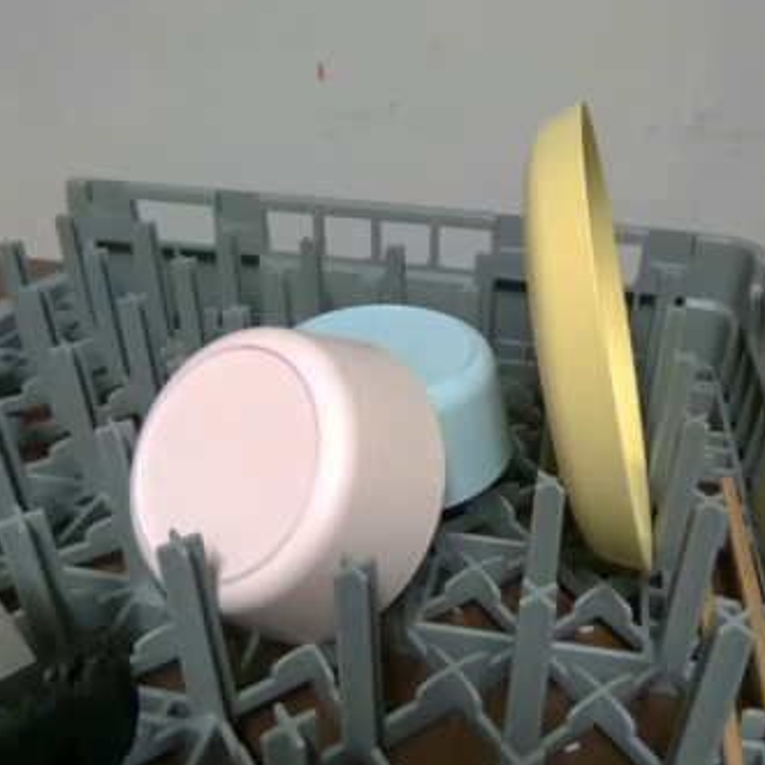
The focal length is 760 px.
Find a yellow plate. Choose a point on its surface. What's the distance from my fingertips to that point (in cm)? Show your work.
Where the fingertips would meet: at (460, 681), depth ~ 9.5 cm
Yellow plate: at (580, 316), depth ~ 22.3 cm
Forward = object depth - fingertip depth = 22.3 - 9.5 = 12.8 cm
Right of the fingertips ~ 3.4 cm
Down from the fingertips ~ -6.3 cm
Total distance = sqrt(forward**2 + right**2 + down**2) = sqrt(12.8**2 + 3.4**2 + (-6.3)**2) = 14.7 cm
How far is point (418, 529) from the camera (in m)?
0.265
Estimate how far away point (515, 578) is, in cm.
33.7
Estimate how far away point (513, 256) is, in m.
0.494
